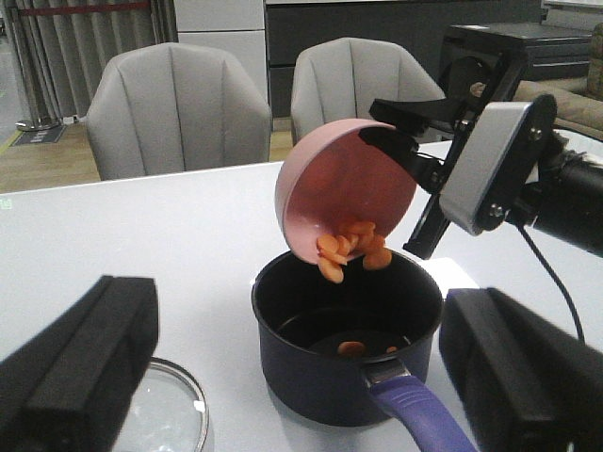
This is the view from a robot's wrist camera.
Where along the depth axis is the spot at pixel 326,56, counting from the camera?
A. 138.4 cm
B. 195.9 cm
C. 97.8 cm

A.

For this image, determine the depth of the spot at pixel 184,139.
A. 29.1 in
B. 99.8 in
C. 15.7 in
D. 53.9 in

D.

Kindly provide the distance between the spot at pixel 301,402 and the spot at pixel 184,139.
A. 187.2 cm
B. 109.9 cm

B.

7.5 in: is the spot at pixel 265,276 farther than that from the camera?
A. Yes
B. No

A.

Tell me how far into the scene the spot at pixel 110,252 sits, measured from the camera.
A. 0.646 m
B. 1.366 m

A.

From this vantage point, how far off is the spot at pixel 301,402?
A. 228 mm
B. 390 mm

B.

